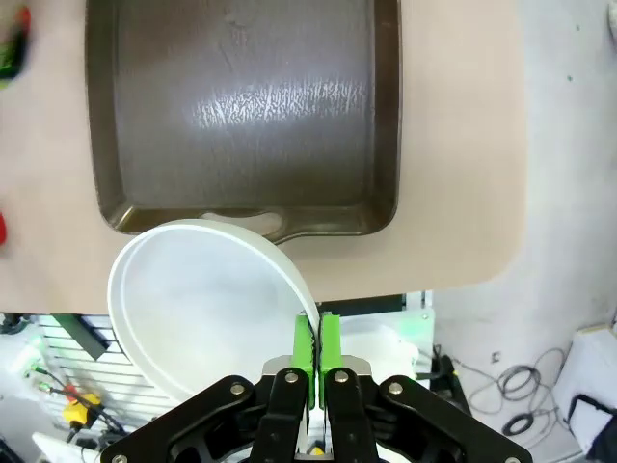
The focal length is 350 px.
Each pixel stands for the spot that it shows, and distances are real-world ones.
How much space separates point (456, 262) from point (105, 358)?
67.8cm

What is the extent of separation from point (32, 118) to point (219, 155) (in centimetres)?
25.2

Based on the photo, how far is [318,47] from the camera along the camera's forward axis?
10.73 inches

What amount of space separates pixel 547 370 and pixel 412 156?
1.85 metres

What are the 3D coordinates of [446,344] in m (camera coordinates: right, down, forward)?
(0.614, 0.475, 1.431)

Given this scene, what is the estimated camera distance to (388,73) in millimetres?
270

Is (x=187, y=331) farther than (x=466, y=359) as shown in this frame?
No

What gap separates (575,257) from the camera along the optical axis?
1247mm

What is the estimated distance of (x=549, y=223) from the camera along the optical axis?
1202 mm

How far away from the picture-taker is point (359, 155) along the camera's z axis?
12.13 inches

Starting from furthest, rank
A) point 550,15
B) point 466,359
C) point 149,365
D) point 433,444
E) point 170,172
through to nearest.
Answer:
point 466,359 > point 550,15 > point 170,172 > point 149,365 > point 433,444

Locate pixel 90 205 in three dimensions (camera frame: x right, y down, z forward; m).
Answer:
(-0.247, -0.037, 0.340)

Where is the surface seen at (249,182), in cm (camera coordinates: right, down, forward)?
(-5.6, -5.2, 32.1)

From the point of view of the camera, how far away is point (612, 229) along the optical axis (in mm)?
1187

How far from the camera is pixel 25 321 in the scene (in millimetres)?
590

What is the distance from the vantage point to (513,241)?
34.0 centimetres

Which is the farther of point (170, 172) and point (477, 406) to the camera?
point (477, 406)

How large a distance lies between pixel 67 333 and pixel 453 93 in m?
0.80

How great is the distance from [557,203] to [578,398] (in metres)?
1.05

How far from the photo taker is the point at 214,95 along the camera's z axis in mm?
291

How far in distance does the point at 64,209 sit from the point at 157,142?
0.16 meters

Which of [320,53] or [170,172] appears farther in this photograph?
[170,172]

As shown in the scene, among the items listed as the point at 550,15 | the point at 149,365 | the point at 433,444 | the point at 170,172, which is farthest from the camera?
the point at 550,15
